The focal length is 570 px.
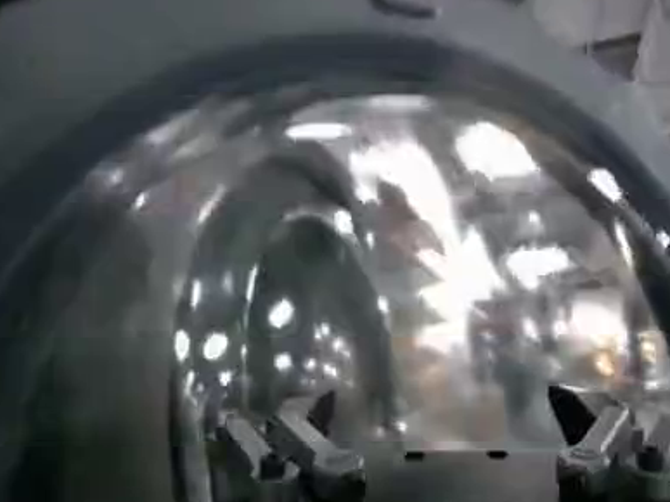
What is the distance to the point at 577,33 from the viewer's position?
5.686 metres

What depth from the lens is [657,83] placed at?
5.827 meters

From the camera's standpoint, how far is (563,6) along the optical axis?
5273 mm

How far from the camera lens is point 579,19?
5.467m

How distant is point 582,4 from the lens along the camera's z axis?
17.170ft
